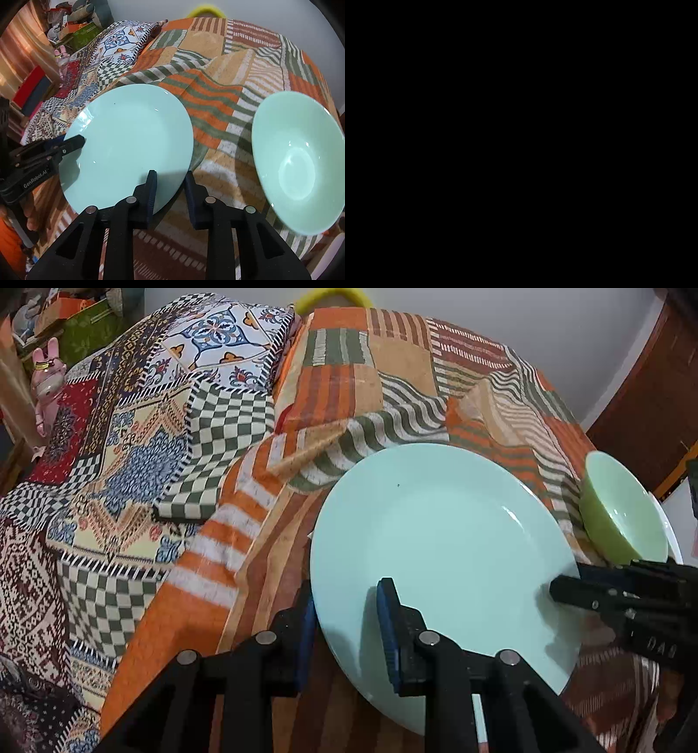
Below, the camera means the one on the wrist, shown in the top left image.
Q: Distance of the pale mint plate near (129, 140) from the lens? I need it in inches.
A: 6.0
Q: Distance of the patchwork bedspread near (215, 101) from the lens? I need it in inches.
A: 6.2
Q: Distance of the spot at pixel (189, 170) from the lens? I need it in inches.
A: 4.7
Q: Distance of the spot at pixel (134, 46) from the lens? I need it in inches.
A: 13.6
Q: Distance of the spot at pixel (129, 132) from the lens? I need it in inches.
A: 6.1
Q: Distance of the spot at pixel (166, 196) from the lens? I need it in inches.
A: 4.3
